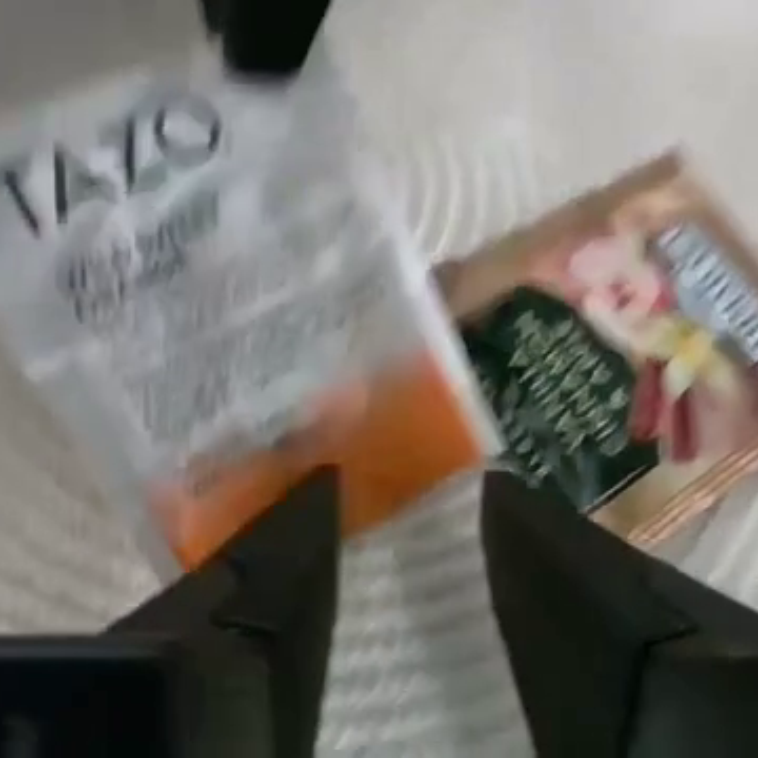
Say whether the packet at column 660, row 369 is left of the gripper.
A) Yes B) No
B

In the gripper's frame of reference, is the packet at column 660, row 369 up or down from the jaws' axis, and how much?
1.2 centimeters up

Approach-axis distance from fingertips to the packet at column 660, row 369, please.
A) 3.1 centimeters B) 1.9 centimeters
A

